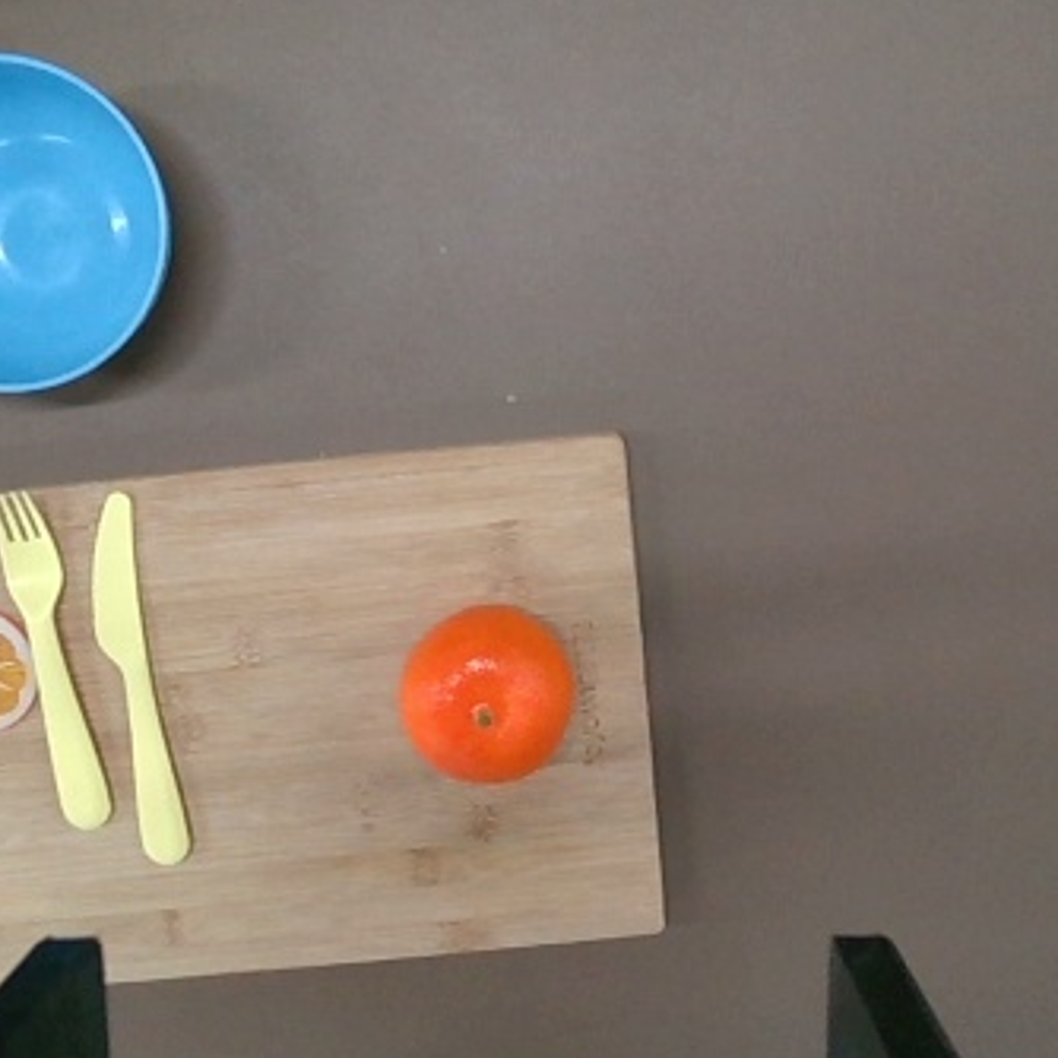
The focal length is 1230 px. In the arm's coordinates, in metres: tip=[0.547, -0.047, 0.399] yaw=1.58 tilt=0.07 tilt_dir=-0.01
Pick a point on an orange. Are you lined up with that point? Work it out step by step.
Orange: pixel (486, 692)
Going straight down, the gripper lands at: (526, 500)
Offset right in the picture ≈ -0.017 m
Offset up in the picture ≈ -0.067 m
Picture right, in the arm's axes = (cos(yaw), sin(yaw)) = (cos(1.58), sin(1.58)) = (-0.009, 1.000)
Picture up, in the arm's axes = (-sin(yaw), cos(yaw)) = (-1.000, -0.009)
Move = offset right × picture right + offset up × picture up = -0.017 × (-0.009, 1.000) + (-0.067) × (-1.000, -0.009) = (0.067, -0.016) m
Goal = tip + move = (0.547, -0.047) + (0.067, -0.016) = (0.614, -0.063) m
Distance to move = √(0.067² + (-0.016)²) = 0.069 m
Lined up (within 0.02 m)? 0.069 ≥ 0.02, so no
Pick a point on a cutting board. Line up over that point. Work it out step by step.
Cutting board: pixel (296, 581)
Going straight down, the gripper lands at: (526, 500)
Offset right in the picture ≈ -0.105 m
Offset up in the picture ≈ -0.034 m
Picture right, in the arm's axes = (cos(yaw), sin(yaw)) = (cos(1.58), sin(1.58)) = (-0.009, 1.000)
Picture up, in the arm's axes = (-sin(yaw), cos(yaw)) = (-1.000, -0.009)
Move = offset right × picture right + offset up × picture up = -0.105 × (-0.009, 1.000) + (-0.034) × (-1.000, -0.009) = (0.035, -0.105) m
Goal = tip + move = (0.547, -0.047) + (0.035, -0.105) = (0.582, -0.152) m
Distance to move = √(0.035² + (-0.105)²) = 0.111 m
Lined up before the move (within 0.02 m)? 0.111 ≥ 0.02, so no
